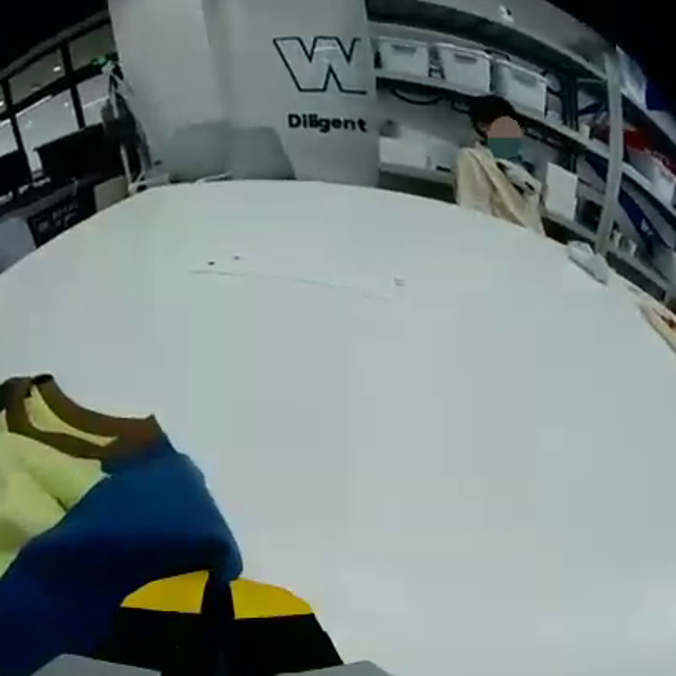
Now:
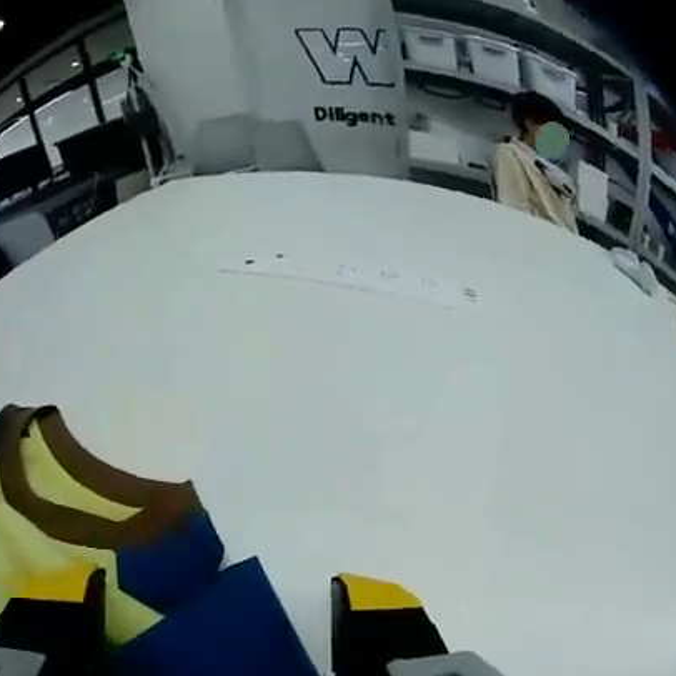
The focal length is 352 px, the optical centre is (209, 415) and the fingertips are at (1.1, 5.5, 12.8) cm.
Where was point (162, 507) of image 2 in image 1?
[134, 434]
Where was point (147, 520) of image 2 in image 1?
[123, 443]
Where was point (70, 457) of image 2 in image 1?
[64, 408]
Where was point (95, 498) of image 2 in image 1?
[85, 434]
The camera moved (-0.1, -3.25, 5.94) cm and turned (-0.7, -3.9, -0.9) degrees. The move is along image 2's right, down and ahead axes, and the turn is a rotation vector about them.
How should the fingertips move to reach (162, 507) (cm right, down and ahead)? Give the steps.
In image 1: (134, 434)
Lens distortion: small
Corrected for the turn = (134, 434) rotated by (0.7, 3.9, 0.9) degrees = (159, 429)
Shift in y = 429 - 507 = -78 px
Pixels from centre = 429 - 415 = 14 px
Depth = (focal length × move down - pixels from centre × move ahead) / shift = (352 × (-3.25) - 14 × 5.94) / (-78) = (-1144 - 83.16) / (-78) = -1227.16 / (-78) = 15.7 cm
Right of the camera ≈ -2.2 cm
Down from the camera ≈ 4.2 cm
From the fingertips = (right, down, depth) - fingertips = (-2.2, 4.2, 15.7) - (1.1, 5.5, 12.8) = (-3.3, -1.3, 2.9) cm
Between the fingers? no
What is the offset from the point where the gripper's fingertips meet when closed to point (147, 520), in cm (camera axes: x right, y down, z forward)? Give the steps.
In image 1: (123, 443)
Lens distortion: small
Corrected for the turn = (123, 443) rotated by (0.7, 3.9, 0.9) degrees = (148, 437)
Shift in y = 437 - 520 = -83 px
Pixels from centre = 437 - 415 = 22 px
Depth = (focal length × move down - pixels from centre × move ahead) / shift = (352 × (-3.25) - 22 × 5.94) / (-83) = (-1144 - 130.68) / (-83) = -1274.68 / (-83) = 15.4 cm
Right of the camera ≈ -2.8 cm
Down from the camera ≈ 4.8 cm
From the fingertips = (right, down, depth) - fingertips = (-2.8, 4.8, 15.4) - (1.1, 5.5, 12.8) = (-3.9, -0.7, 2.6) cm
Between the fingers? no
